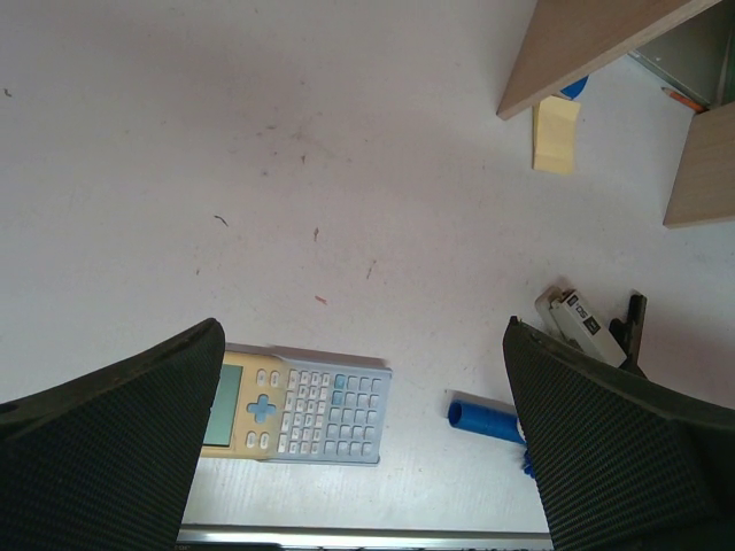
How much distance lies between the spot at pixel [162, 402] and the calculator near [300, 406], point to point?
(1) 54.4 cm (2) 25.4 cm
(2)
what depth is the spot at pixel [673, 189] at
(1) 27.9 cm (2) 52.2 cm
(2)
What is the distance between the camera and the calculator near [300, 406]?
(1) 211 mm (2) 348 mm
(2)
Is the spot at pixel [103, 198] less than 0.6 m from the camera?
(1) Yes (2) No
(1)
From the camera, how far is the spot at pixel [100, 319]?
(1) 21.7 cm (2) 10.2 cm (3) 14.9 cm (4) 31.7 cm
(4)
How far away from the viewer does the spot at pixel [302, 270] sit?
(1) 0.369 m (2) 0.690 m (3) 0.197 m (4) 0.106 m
(1)
